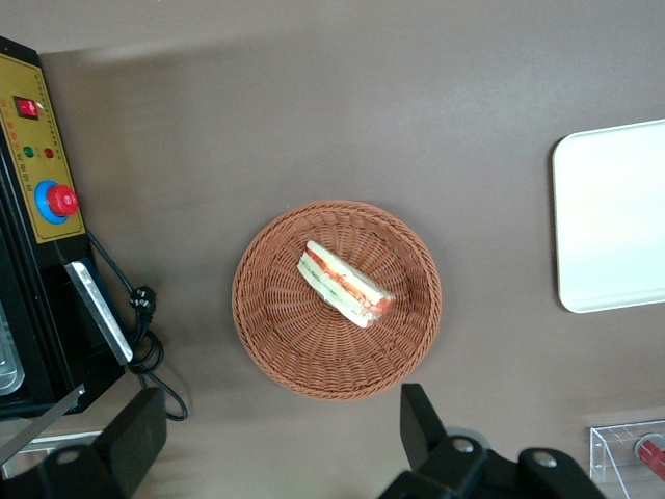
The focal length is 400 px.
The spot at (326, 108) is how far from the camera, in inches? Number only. 22.2
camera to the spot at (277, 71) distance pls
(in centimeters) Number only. 55.4
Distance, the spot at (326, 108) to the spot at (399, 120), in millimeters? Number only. 103
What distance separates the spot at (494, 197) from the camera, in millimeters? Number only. 581
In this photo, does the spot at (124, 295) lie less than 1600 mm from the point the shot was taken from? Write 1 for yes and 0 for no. 1
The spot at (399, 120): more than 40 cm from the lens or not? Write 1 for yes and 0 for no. 1
